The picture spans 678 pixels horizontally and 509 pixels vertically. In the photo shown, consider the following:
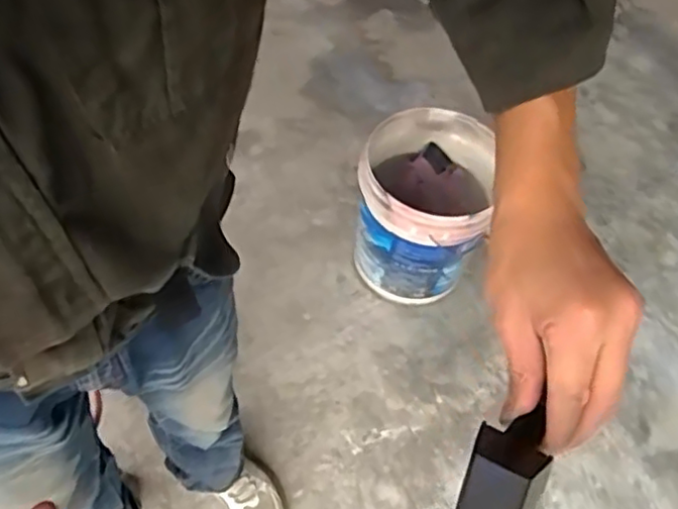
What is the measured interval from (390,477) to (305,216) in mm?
657

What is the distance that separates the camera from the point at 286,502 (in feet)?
4.172

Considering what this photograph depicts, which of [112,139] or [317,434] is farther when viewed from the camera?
[317,434]

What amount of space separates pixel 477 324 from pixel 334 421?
40.9 cm

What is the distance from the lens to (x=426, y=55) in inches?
78.39

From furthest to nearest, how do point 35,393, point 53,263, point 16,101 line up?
point 35,393 > point 53,263 > point 16,101

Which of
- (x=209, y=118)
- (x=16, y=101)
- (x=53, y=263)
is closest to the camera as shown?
(x=16, y=101)

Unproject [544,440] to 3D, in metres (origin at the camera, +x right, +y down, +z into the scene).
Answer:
(0.103, 0.094, 0.332)

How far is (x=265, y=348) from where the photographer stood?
57.05 inches

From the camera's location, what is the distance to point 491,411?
4.636 ft

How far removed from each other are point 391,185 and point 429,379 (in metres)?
0.430

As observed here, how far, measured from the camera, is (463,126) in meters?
1.437

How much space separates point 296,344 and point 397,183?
1.372ft

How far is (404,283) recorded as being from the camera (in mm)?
1450

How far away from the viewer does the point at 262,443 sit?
4.336 ft

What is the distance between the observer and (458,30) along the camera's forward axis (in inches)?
14.95

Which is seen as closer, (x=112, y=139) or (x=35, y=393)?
(x=112, y=139)

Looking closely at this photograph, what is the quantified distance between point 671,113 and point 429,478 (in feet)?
4.736

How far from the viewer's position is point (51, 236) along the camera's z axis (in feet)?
0.906

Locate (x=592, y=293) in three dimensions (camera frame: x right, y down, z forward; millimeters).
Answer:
(121, 19, 315)

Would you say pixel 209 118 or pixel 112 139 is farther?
pixel 209 118

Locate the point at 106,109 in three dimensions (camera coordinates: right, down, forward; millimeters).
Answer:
(-99, -62, 281)

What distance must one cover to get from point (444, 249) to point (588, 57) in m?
0.994
